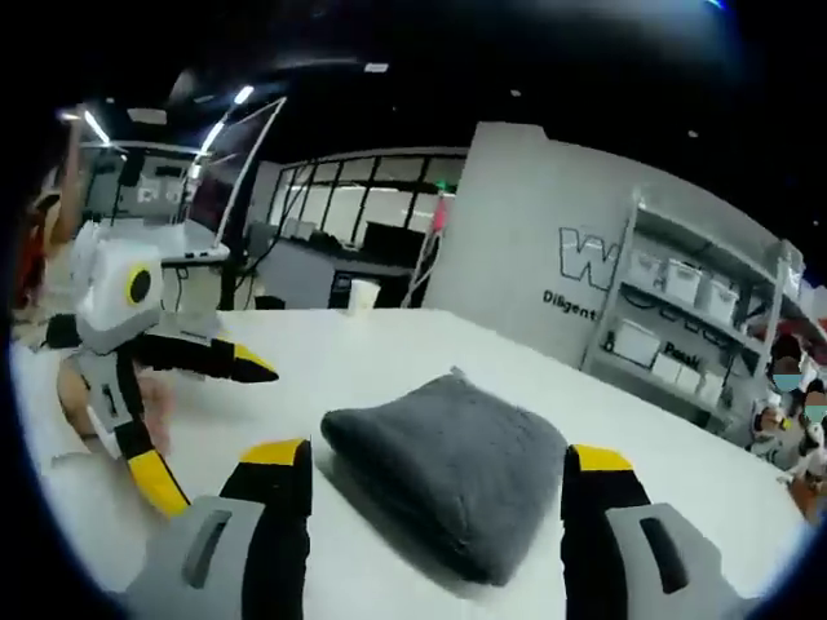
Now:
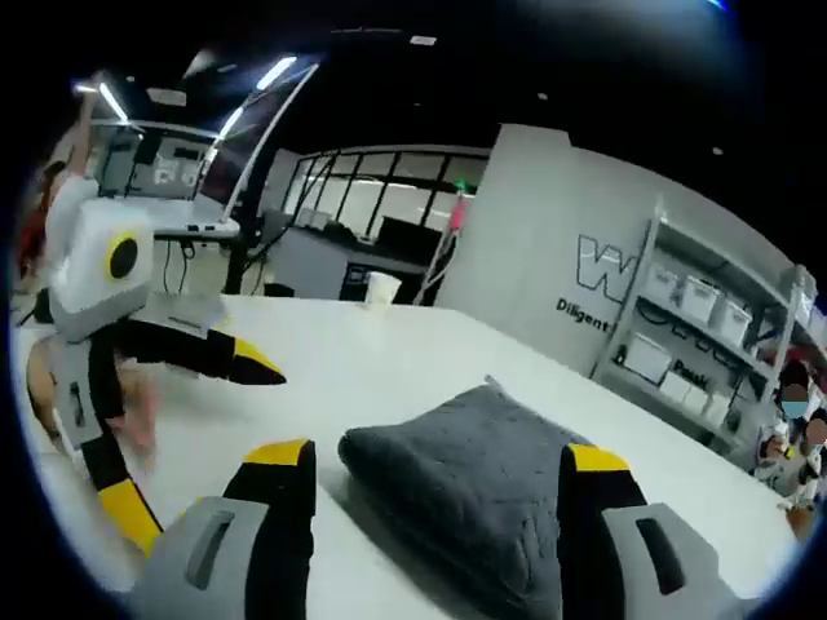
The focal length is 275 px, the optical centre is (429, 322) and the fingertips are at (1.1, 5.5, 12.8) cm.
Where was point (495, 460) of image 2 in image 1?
[455, 436]
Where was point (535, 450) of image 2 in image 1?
[491, 426]
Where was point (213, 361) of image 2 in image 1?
[217, 364]
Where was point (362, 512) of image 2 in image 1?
[347, 484]
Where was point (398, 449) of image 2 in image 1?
[373, 428]
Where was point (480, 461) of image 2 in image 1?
[437, 435]
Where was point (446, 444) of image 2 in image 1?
[413, 424]
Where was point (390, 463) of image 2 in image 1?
[368, 441]
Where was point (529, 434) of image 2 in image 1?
[486, 414]
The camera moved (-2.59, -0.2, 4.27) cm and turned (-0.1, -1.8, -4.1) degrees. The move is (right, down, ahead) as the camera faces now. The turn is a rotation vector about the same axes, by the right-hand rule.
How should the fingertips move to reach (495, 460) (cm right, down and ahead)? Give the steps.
In image 1: (455, 436)
Lens distortion: too large to triangulate
Depth: about 16.5 cm
Right of the camera: about 4.4 cm
Down from the camera: about 9.3 cm
From the fingertips = (right, down, depth) - fingertips = (4.4, 9.3, 16.5) - (1.1, 5.5, 12.8) = (3.3, 3.8, 3.7) cm
Between the fingers? no
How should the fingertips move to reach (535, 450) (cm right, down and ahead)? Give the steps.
In image 1: (491, 426)
Lens distortion: too large to triangulate
Depth: about 18.3 cm
Right of the camera: about 8.1 cm
Down from the camera: about 9.8 cm
From the fingertips = (right, down, depth) - fingertips = (8.1, 9.8, 18.3) - (1.1, 5.5, 12.8) = (7.0, 4.3, 5.5) cm
Between the fingers? no
